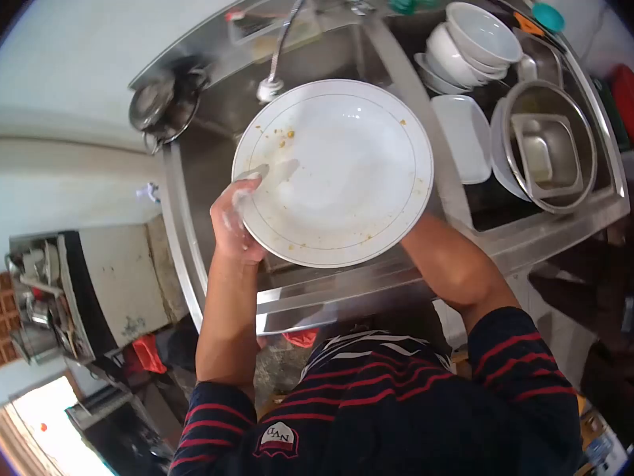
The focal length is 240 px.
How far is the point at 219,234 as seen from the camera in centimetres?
25.5

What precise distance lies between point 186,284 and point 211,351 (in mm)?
255

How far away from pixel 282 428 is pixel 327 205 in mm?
254

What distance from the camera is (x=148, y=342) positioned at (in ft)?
4.927

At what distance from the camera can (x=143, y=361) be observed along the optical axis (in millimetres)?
1428

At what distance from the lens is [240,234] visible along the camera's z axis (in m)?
0.261

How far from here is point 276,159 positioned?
11.33 inches

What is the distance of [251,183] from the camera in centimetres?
25.0

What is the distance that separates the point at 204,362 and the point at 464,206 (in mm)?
486

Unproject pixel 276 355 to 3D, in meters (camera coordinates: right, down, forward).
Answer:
(-0.286, 0.810, 1.535)

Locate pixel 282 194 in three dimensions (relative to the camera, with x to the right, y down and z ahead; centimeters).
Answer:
(-4.0, -5.1, 28.4)

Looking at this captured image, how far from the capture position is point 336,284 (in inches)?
17.13

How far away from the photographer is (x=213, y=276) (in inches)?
11.22

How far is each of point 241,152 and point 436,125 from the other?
32.9 cm

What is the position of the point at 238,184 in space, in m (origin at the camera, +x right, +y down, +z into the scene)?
(-0.084, -0.057, 0.248)

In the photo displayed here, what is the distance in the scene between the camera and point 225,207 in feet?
0.812

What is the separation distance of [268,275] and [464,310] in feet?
1.933
